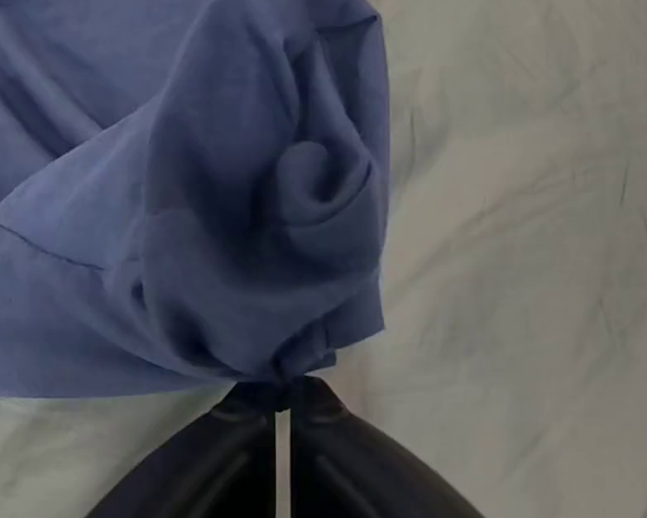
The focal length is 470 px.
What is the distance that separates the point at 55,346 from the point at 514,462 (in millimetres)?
178

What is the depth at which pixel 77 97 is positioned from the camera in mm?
230

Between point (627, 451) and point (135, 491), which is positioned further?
point (627, 451)

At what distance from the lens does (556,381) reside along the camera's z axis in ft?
0.489

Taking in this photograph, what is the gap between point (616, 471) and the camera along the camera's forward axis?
0.134 meters

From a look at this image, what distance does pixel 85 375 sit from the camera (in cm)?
16.9

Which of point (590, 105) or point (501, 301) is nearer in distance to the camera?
point (501, 301)

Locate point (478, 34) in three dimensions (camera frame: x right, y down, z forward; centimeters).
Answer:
(7.8, -10.6, 20.4)

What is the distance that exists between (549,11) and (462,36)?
0.054 metres

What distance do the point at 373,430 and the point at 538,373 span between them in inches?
3.58

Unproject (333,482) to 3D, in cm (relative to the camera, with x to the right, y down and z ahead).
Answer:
(0.2, 3.8, 7.6)

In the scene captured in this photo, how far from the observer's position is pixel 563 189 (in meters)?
0.172

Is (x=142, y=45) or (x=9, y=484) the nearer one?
(x=9, y=484)

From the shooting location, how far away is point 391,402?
156 mm

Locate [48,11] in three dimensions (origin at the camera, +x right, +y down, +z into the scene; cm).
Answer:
(-19.7, -17.3, 26.6)

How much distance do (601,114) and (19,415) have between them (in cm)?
28.5

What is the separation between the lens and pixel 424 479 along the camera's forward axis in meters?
0.072

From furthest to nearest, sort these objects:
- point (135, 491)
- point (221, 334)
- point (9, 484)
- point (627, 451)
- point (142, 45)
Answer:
point (142, 45) > point (9, 484) > point (627, 451) > point (221, 334) > point (135, 491)

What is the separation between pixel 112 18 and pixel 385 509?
297 millimetres

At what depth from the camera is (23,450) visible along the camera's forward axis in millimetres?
164

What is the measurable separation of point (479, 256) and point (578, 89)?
3.77 inches

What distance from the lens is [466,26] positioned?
0.677ft

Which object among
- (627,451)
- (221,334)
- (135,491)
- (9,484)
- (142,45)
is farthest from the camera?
(142,45)
